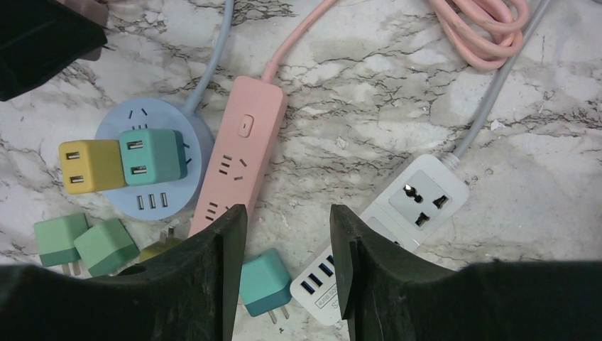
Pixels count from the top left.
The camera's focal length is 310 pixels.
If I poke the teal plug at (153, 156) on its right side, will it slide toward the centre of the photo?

no

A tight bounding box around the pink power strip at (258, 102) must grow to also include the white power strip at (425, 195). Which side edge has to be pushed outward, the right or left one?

right

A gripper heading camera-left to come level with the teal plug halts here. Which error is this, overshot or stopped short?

stopped short

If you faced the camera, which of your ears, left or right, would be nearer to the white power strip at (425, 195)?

left

